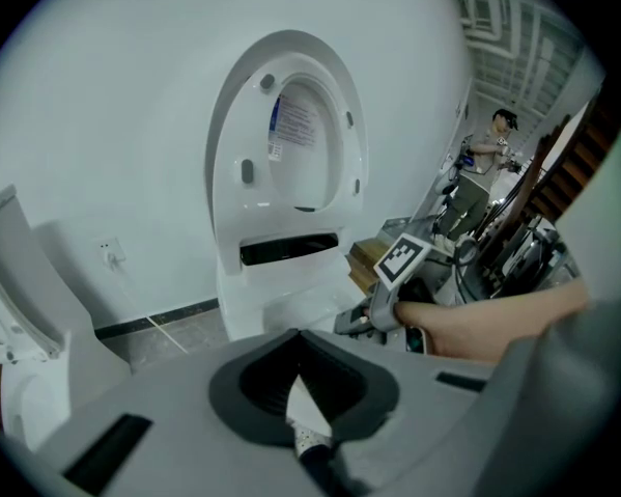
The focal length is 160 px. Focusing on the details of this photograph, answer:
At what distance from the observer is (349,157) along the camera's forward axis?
36.8 cm

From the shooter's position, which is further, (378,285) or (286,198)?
(286,198)

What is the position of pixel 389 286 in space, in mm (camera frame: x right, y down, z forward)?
(85, 41, 157)

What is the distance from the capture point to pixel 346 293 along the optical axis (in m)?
0.48

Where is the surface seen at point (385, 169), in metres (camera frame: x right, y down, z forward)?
(0.442, -0.464, 0.830)

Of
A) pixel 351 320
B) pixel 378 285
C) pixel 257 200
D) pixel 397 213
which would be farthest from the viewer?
pixel 397 213

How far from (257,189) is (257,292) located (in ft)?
0.72

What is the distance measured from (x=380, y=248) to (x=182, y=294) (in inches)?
52.08

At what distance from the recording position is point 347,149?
1.181 ft

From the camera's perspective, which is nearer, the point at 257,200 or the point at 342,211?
the point at 257,200

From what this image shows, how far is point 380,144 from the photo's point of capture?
0.67 meters

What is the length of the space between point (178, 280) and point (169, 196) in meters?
0.31

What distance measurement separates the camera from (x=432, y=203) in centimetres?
242.3

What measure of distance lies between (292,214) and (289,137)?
0.621 ft

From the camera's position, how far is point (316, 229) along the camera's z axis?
1.396 feet

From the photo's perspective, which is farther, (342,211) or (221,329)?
(221,329)

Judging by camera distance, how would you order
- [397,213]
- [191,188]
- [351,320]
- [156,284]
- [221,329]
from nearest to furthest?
[351,320]
[191,188]
[156,284]
[221,329]
[397,213]

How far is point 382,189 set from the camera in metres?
0.94

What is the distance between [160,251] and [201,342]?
42.8cm

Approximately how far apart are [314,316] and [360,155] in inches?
20.90

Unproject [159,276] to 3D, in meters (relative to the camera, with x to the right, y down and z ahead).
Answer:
(-0.504, 0.092, 0.389)

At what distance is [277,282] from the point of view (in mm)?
365

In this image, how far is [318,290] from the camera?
1.704 ft
